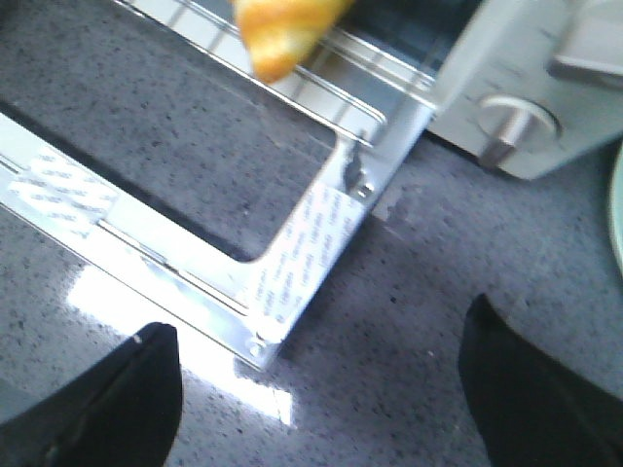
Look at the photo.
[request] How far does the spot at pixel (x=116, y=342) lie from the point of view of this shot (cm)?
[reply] 27.0 centimetres
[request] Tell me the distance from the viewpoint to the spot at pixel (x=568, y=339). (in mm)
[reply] 276 millimetres
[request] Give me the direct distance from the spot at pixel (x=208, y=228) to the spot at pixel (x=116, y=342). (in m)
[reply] 0.082 metres
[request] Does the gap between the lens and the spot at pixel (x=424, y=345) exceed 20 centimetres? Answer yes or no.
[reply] Yes
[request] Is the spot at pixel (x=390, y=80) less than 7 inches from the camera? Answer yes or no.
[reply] No
